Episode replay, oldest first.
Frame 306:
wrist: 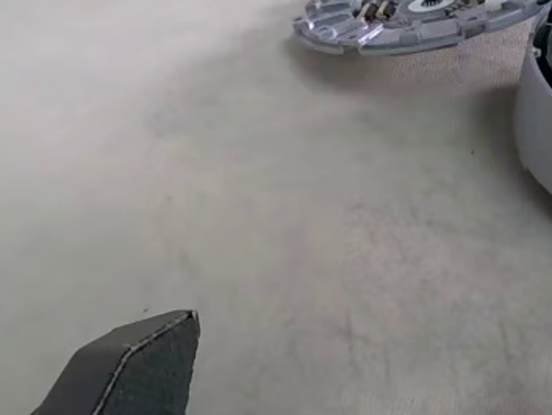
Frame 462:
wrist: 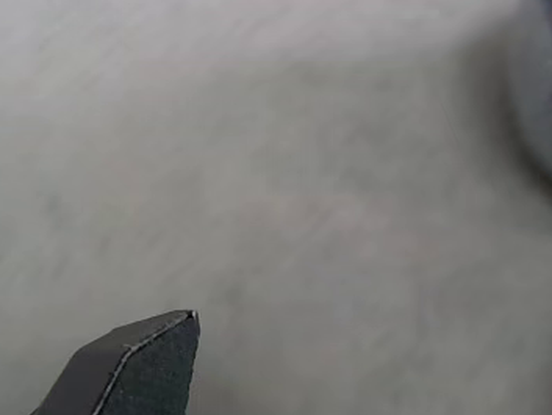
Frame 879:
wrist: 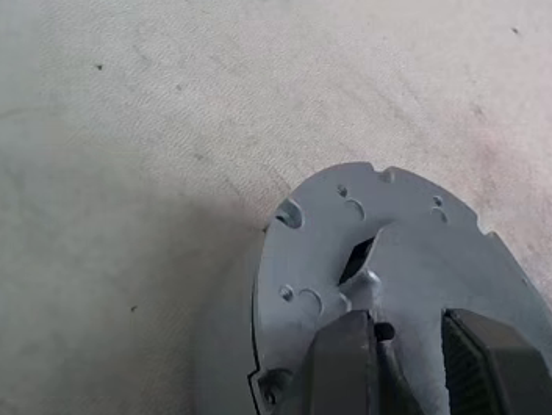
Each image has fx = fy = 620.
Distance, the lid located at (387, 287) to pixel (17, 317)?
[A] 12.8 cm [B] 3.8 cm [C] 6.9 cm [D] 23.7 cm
C
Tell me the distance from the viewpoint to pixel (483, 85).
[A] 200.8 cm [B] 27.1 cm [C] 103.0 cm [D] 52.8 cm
B
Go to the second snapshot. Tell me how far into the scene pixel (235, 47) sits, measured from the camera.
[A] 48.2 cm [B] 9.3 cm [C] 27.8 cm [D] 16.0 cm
D
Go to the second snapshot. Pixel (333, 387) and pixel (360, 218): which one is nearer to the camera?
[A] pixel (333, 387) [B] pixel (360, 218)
A
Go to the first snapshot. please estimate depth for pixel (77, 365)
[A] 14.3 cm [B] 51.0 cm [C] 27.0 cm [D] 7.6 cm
D
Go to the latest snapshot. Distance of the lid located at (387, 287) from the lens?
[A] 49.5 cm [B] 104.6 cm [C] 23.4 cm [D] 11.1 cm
D
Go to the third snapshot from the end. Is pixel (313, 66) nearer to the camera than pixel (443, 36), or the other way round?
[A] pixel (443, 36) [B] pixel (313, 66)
A
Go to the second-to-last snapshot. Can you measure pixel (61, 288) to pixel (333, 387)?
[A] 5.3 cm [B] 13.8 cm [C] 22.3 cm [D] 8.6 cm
A
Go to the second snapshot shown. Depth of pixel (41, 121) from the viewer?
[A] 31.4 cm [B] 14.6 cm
B
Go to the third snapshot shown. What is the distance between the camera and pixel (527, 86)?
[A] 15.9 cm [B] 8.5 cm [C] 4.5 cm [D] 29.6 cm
D
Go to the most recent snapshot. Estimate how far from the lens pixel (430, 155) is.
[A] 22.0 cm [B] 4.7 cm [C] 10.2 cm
A
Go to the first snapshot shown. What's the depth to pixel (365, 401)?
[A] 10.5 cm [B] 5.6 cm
A
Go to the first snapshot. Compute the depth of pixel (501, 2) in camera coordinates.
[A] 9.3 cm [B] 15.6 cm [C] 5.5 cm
B
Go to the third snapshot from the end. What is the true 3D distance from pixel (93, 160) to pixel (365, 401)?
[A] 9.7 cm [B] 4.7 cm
A
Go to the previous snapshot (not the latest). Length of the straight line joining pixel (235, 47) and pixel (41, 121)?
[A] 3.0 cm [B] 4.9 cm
B
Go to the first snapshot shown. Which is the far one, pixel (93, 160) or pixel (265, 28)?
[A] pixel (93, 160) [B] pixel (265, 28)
B
